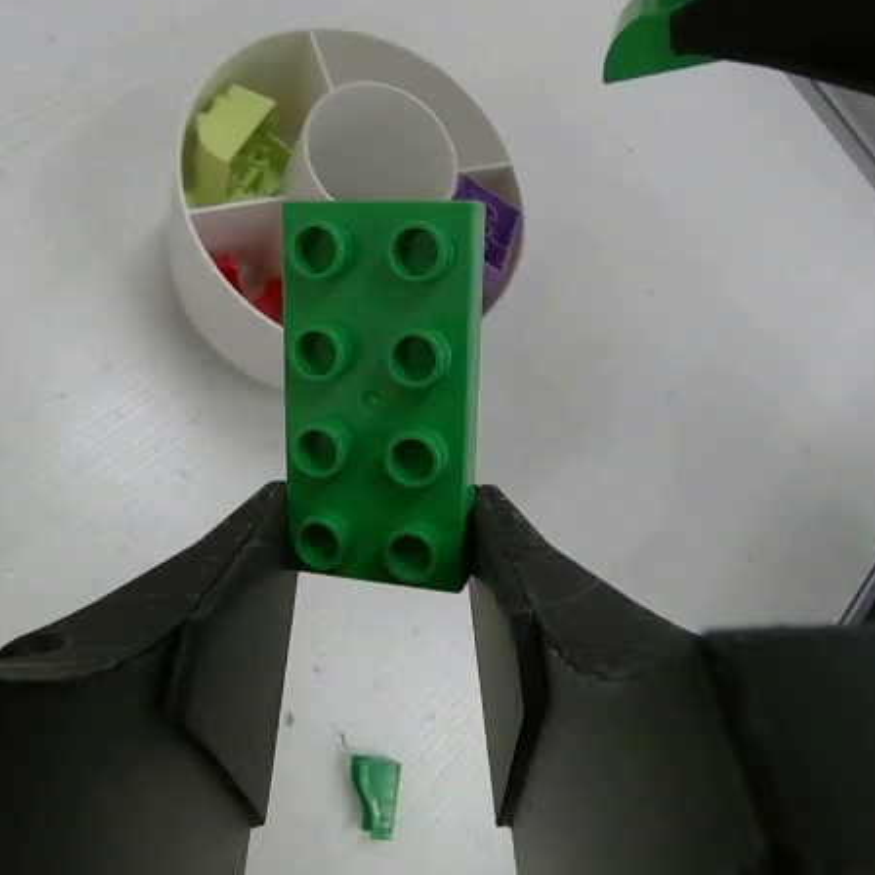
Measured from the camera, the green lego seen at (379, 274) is 5 inches away.
